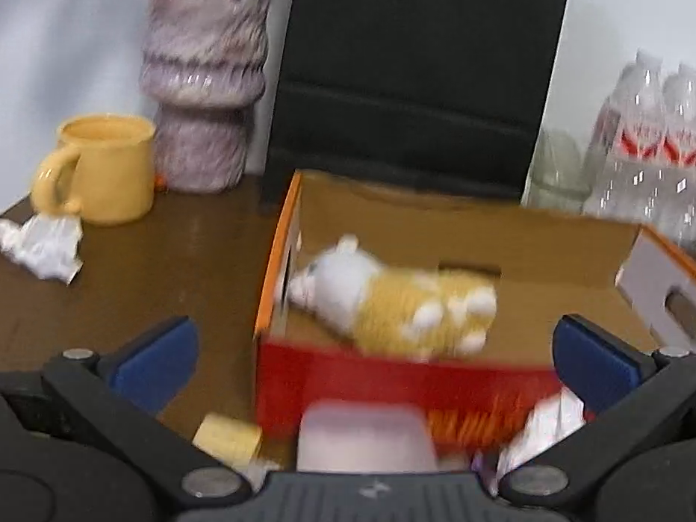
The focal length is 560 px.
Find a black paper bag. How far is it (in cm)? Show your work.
Location: (417, 56)
Edges: (284, 37), (548, 88)
Size in the image = √((548 - 284)² + (88 - 37)²) = 269 px
True size ≈ 25.4 cm
Depth = focal length · true size / size in the image = 560 · 25.4 / 269 = 52.9 cm
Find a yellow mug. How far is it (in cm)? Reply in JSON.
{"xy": [104, 179], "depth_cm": 44.7}
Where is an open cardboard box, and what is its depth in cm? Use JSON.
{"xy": [641, 261], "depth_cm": 48.5}
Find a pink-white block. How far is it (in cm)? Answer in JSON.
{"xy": [365, 437], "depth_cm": 24.3}
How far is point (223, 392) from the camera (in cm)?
30.7
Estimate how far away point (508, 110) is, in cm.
52.3
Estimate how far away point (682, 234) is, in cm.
65.8
